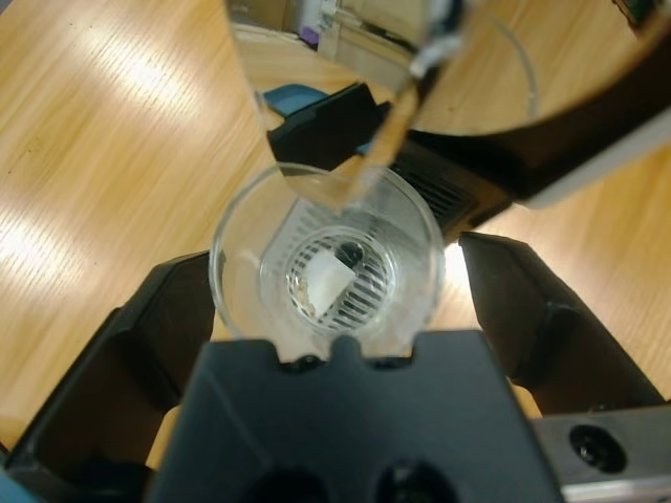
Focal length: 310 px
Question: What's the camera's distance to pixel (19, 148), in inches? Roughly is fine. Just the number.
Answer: 9

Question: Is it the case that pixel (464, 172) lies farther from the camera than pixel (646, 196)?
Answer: No.

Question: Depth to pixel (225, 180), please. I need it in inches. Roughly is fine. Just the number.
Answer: 8

